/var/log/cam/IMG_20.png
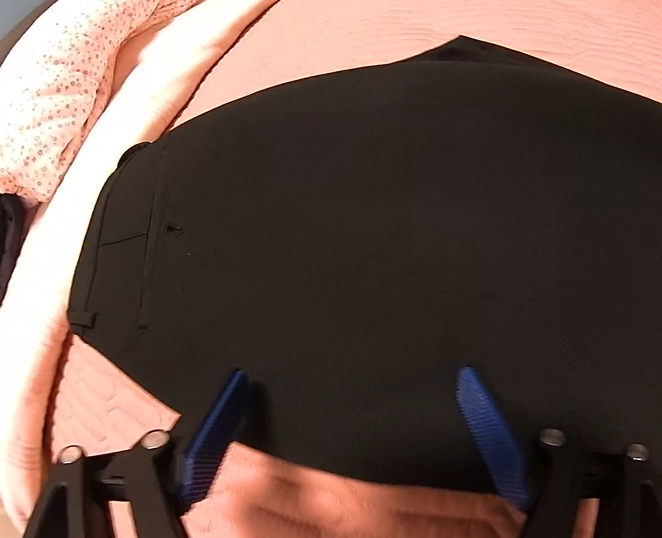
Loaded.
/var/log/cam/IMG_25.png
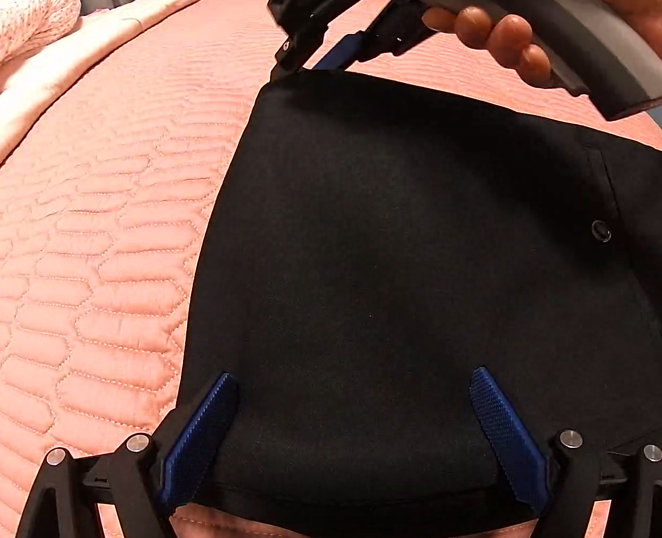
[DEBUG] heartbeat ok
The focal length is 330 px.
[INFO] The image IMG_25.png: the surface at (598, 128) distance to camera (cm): 30
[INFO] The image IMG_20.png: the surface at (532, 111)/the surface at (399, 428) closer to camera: surface at (399, 428)
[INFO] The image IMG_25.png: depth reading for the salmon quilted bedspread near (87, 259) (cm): 17
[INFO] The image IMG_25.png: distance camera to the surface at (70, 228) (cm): 18
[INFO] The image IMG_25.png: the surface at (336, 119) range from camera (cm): 19
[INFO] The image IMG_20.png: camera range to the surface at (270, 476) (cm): 12
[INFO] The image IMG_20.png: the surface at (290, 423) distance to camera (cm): 13
